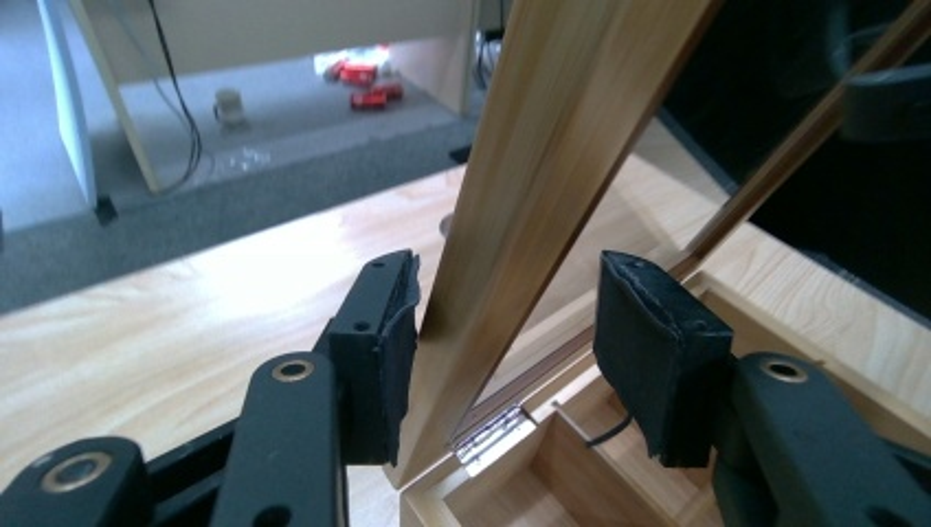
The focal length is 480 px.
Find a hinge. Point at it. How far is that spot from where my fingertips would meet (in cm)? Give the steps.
Where the fingertips would meet: at (506, 295), depth ≈ 11.4 cm
Hinge: at (484, 446), depth ≈ 20.8 cm
Ahead = object depth − fingertip depth = 20.8 − 11.4 = 9.4 cm
Right of the fingertips ≈ -0.1 cm
Down from the fingertips ≈ 7.2 cm
Straight-line distance = √(ahead² + right² + down²) = √(9.4² + (-0.1)² + 7.2²) = 11.8 cm
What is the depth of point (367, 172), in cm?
163.0
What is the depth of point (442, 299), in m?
0.101
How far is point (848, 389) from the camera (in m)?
0.250
